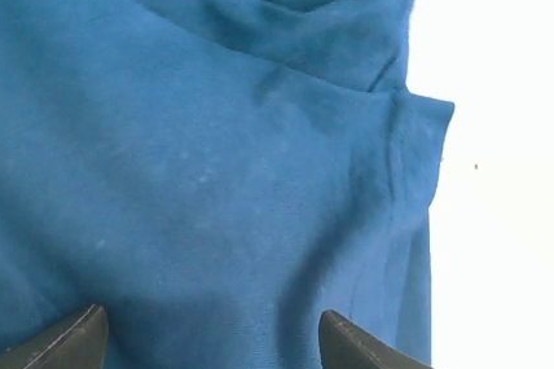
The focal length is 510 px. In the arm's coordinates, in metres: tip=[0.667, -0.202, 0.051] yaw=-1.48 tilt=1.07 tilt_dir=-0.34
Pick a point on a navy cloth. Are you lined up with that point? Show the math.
Navy cloth: at (189, 145)
Spot straight below the gripper: (192, 316)
Error right in the image ≈ -0.003 m
Error up in the image ≈ 0.052 m
Image right, in the arm's axes = (cos(yaw), sin(yaw)) = (cos(-1.48), sin(-1.48)) = (0.091, -0.996)
Image up, in the arm's axes = (-sin(yaw), cos(yaw)) = (0.996, 0.091)
Move = error right × image right + error up × image up = -0.003 × (0.091, -0.996) + 0.052 × (0.996, 0.091) = (0.052, 0.008) m
Target = tip + move = (0.667, -0.202) + (0.052, 0.008) = (0.719, -0.194) m
Distance to move = √(0.052² + 0.008²) = 0.053 m
Lined up (within 0.02 m)? 0.053 ≥ 0.02, so no
